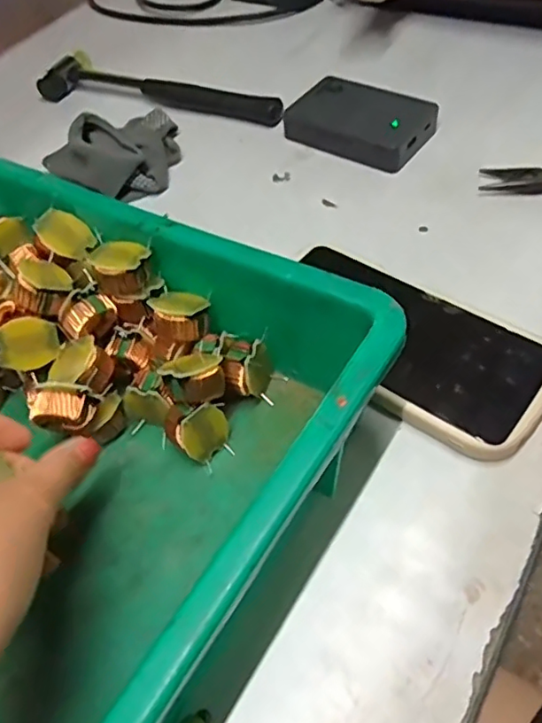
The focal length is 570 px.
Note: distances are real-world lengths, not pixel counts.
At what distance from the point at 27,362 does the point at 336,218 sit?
0.231 m

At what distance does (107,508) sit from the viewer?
0.287m

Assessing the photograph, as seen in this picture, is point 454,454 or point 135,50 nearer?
point 454,454

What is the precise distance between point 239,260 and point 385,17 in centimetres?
44.0

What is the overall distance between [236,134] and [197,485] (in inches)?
12.53

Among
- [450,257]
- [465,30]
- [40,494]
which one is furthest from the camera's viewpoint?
[465,30]

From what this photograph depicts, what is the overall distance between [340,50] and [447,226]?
0.926 ft

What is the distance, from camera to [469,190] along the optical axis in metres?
0.402

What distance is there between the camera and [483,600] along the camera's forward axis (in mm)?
243

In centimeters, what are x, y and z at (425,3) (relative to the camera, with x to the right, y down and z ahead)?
(14.8, -34.3, 54.8)

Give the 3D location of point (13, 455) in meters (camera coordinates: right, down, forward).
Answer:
(-0.111, 0.041, 0.246)

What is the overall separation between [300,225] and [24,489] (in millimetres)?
275

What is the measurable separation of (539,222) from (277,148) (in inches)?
8.13

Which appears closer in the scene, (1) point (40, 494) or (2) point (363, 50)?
(1) point (40, 494)

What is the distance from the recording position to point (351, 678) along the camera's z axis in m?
0.231

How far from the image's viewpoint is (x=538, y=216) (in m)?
0.384

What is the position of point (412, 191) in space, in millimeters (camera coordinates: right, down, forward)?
(101, -121, 409)

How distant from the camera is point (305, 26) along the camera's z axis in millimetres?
591

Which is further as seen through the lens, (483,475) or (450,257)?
(450,257)

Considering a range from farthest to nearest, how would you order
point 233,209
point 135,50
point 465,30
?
point 135,50, point 465,30, point 233,209

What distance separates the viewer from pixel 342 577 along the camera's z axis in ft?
0.831

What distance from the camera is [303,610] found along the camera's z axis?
0.814 feet

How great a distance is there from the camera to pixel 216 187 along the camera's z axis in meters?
0.446
